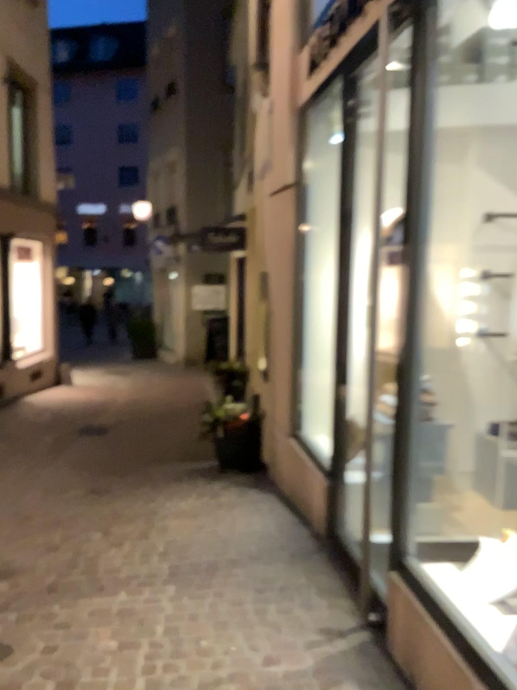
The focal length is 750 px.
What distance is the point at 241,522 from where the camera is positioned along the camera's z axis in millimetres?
4516

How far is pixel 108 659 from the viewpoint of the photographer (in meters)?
2.80

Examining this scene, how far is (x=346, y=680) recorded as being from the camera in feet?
8.72

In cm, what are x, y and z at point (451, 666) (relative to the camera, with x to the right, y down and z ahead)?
(60, 99, 230)

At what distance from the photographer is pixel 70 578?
362 cm

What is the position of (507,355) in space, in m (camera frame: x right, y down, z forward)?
(1.60, 0.07, 4.87)

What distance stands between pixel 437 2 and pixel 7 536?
354cm

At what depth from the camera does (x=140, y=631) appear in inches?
119

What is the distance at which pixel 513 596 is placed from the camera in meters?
2.76

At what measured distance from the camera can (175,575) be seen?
144 inches

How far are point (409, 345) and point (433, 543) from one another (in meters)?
1.74

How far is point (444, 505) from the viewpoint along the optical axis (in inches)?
190

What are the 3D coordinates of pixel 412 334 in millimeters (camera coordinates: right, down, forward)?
(580, -39, 2840)

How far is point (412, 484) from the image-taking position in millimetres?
3029
